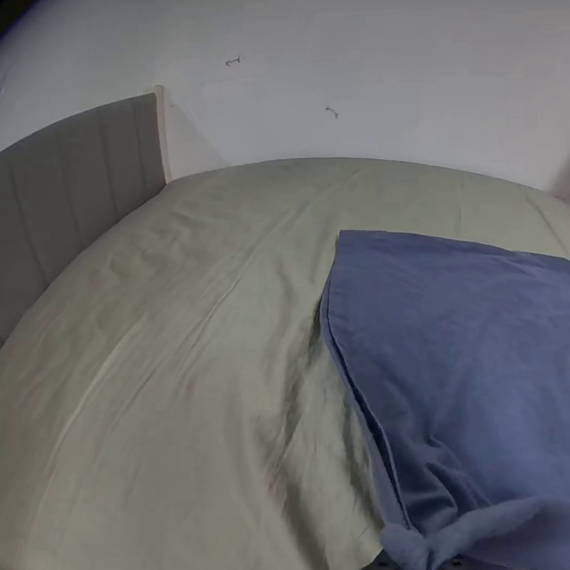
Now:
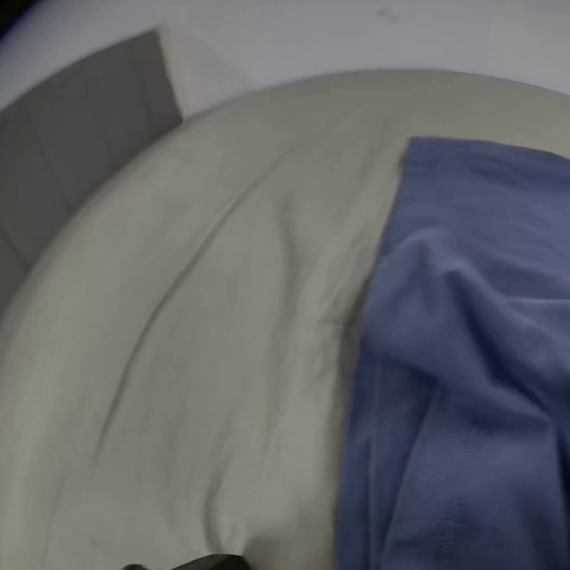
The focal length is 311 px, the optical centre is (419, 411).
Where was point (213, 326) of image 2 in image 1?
[254, 311]
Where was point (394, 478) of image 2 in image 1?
[330, 346]
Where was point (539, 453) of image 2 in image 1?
[380, 339]
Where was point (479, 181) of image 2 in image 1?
[373, 255]
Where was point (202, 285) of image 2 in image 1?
[243, 296]
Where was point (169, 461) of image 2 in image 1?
[236, 354]
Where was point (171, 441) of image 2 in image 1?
[237, 348]
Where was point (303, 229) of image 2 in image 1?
[291, 277]
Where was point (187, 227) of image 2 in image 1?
[223, 270]
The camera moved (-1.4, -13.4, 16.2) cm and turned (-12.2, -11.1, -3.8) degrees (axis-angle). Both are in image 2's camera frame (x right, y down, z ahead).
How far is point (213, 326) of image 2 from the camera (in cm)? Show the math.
Match in image 1: (254, 311)
Lens distortion: too large to triangulate
Estimated depth ≈ 11.6 cm
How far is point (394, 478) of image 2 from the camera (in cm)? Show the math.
Match in image 1: (330, 346)
Lens distortion: small
With the camera's turn undone = (330, 346) rotated by (12.2, 11.1, 3.8) degrees = (396, 272)
Shift in y = 272 − 478 = -206 px
Pixels from centre = 272 − 411 = -139 px
Depth = (focal length × move down − pixels from centre × move ahead) ÷ shift = (311 × (-13.4) − (-139) × 16.2) ÷ (-206) = (-4167.4 − (-2251.8)) ÷ (-206) = -1915.6 ÷ (-206) = 9.3 cm
